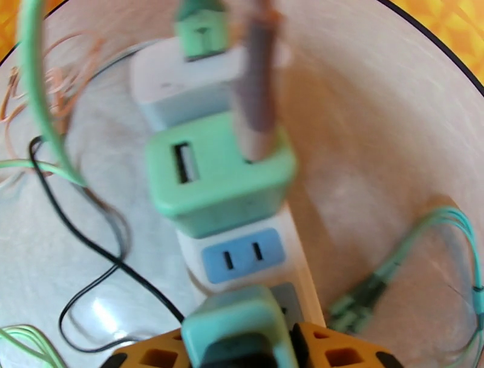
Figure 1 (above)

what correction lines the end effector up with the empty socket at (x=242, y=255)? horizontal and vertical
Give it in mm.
left 5, up 27

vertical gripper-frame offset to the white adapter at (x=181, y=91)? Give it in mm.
up 81

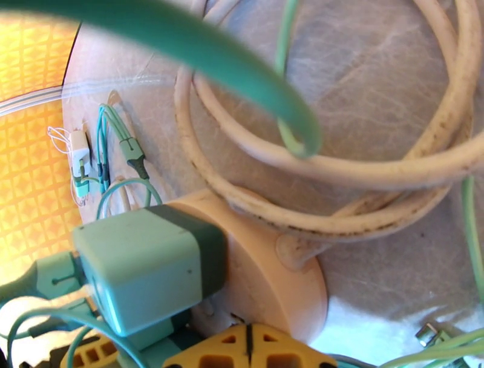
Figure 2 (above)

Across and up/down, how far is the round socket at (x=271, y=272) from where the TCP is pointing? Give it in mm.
right 4, up 27

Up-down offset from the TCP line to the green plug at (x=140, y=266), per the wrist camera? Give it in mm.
up 39

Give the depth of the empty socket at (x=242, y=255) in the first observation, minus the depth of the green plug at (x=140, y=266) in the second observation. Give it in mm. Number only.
24

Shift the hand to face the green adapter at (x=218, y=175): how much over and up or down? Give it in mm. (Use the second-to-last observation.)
left 11, up 60

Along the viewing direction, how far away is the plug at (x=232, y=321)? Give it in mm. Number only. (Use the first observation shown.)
58

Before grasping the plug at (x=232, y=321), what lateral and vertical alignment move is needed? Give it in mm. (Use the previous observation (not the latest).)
left 7, up 31

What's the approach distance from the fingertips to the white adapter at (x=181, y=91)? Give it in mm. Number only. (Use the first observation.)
22

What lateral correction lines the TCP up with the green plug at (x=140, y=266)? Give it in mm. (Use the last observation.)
left 33

